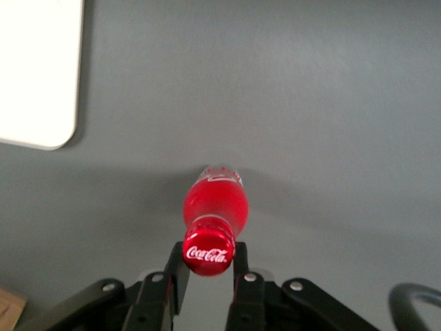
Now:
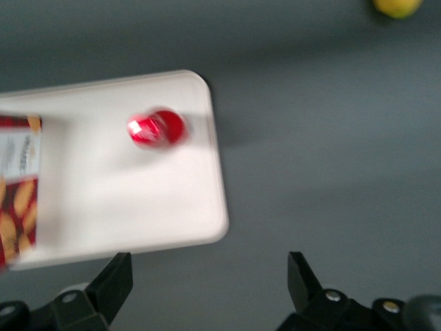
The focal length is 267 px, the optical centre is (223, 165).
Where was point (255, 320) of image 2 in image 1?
[88, 258]
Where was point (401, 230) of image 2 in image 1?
[283, 208]
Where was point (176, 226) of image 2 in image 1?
[18, 117]
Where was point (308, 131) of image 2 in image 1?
[203, 49]
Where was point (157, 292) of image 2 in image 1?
out of view
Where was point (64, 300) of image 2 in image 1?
on the gripper
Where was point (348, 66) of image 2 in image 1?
out of view
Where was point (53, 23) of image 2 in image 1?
out of view
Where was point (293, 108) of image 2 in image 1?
[192, 14]
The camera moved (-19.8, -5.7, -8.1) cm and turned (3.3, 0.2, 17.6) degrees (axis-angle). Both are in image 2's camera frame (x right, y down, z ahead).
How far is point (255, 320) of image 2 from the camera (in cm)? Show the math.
Match in image 1: (88, 258)
Lens distortion: small
Corrected for the turn = (88, 258) rotated by (-3.3, -0.2, -17.6) degrees = (121, 314)
Parallax in x = 121 - 255 = -134 px
Pixels from centre = 121 - 223 = -102 px
Depth = (focal length * move right - pixels from centre * move ahead) / parallax = (267 * (-19.8) - (-102) * (-8.1)) / (-134) = (-5286.6 - 826.2) / (-134) = -6112.8 / (-134) = 45.6 cm
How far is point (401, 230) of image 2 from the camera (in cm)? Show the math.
Match in image 1: (283, 208)
Lens distortion: small
Corrected for the turn = (283, 208) rotated by (-3.3, -0.2, -17.6) degrees = (295, 203)
Parallax in x = 295 - 401 = -106 px
Pixels from centre = 295 - 223 = 72 px
Depth = (focal length * move right - pixels from centre * move ahead) / parallax = (267 * (-19.8) - 72 * (-8.1)) / (-106) = (-5286.6 - (-583.2)) / (-106) = -4703.4 / (-106) = 44.4 cm
